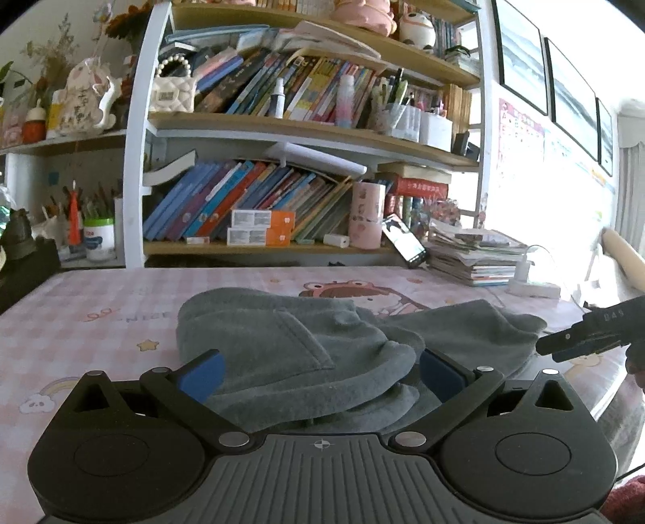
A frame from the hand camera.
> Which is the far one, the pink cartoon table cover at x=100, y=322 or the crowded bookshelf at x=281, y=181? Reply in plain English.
the crowded bookshelf
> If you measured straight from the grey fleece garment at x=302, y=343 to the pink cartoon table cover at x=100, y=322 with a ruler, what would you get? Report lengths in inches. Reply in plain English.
11.3 inches or so.
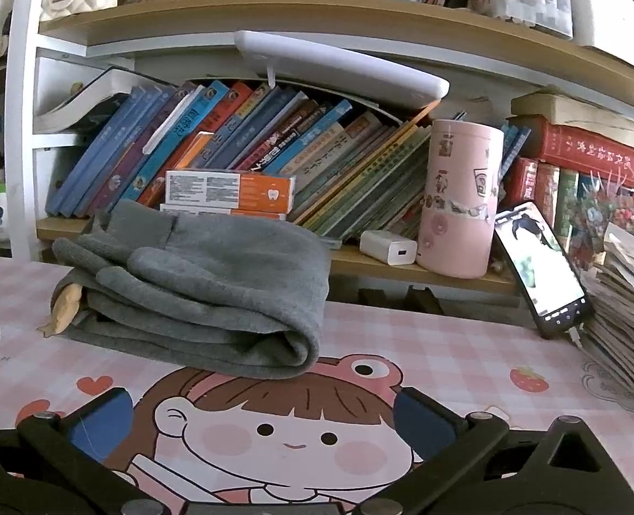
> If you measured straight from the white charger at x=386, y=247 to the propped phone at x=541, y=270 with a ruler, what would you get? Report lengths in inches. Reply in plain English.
7.2 inches or so.
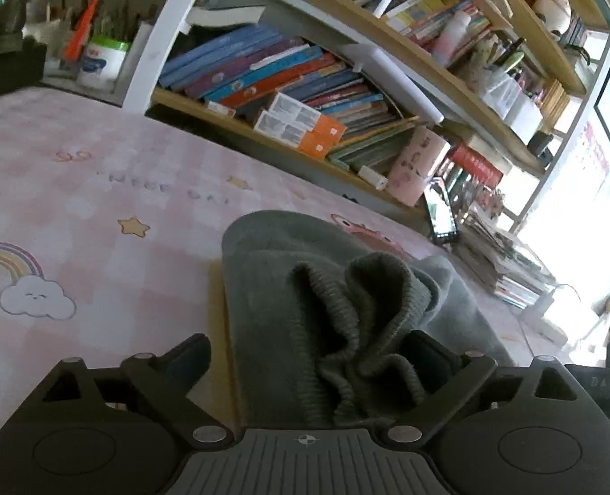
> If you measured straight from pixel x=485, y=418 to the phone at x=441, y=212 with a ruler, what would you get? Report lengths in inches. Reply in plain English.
28.0 inches or so.
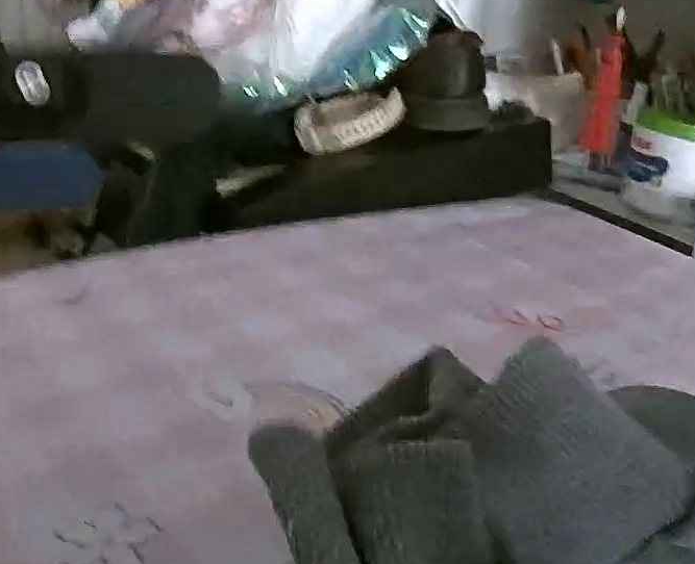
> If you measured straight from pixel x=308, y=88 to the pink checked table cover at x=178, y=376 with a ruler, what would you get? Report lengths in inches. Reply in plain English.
14.3 inches or so.
